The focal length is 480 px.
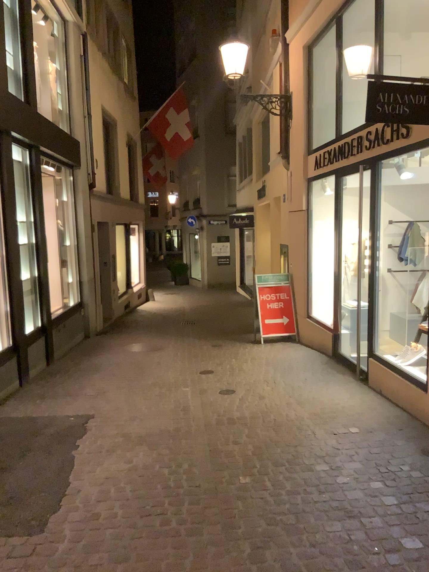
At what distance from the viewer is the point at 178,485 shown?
10.5ft

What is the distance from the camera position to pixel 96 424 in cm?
434

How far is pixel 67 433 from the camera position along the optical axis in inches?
164

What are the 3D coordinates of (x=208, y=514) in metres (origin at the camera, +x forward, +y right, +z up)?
(2.86, -0.03, -1.40)

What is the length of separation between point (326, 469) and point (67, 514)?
175 centimetres

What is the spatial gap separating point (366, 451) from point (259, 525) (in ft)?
4.18

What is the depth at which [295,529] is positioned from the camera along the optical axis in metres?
2.67

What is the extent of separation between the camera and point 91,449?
3812mm

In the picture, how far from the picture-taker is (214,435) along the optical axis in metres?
4.06

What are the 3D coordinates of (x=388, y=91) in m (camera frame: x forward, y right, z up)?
(3.50, 1.29, 1.38)

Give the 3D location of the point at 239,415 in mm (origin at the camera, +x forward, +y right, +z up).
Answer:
(4531, 242, -1290)

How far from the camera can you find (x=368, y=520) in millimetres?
2723

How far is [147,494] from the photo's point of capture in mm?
3098

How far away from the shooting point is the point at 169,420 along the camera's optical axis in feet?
14.6
